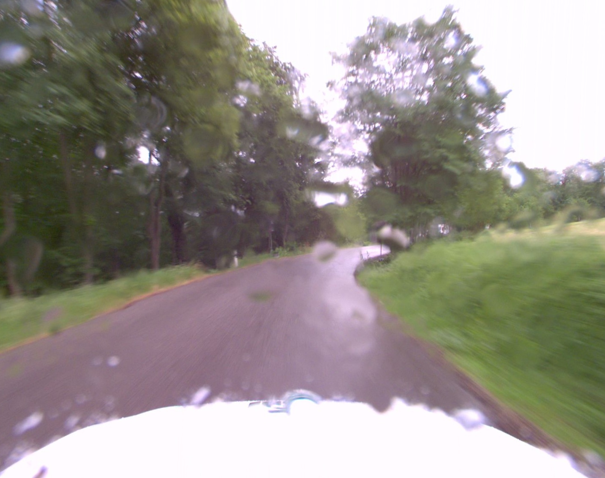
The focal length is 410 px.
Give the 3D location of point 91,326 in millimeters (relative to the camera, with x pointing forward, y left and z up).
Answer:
(7122, 3773, -1540)

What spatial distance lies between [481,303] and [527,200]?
84479 mm

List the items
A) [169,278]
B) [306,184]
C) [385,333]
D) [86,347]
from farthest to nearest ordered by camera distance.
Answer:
[306,184] > [169,278] > [385,333] > [86,347]

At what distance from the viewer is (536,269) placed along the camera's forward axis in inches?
291

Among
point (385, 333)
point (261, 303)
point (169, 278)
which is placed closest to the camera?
point (385, 333)

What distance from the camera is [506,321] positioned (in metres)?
6.38

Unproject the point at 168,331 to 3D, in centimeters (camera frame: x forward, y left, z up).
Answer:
(686, 230, -154)

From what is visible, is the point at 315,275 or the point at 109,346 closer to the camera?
the point at 109,346

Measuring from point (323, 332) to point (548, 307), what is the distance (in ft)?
10.8

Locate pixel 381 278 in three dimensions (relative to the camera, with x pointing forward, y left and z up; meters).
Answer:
(13.82, -2.53, -1.29)

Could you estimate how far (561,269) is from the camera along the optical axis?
254 inches

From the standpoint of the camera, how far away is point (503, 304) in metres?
6.96

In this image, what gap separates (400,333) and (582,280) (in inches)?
107

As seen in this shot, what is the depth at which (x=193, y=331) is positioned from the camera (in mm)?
6921

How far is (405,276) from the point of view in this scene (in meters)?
12.3

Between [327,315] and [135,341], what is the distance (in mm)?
3879

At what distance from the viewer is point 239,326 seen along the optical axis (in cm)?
745

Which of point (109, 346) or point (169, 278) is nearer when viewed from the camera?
point (109, 346)

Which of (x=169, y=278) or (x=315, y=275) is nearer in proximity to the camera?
(x=169, y=278)

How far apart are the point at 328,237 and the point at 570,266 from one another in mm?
47556

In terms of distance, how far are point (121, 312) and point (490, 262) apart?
7.53 metres

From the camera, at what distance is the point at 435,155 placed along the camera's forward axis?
1644 centimetres

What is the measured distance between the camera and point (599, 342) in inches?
190
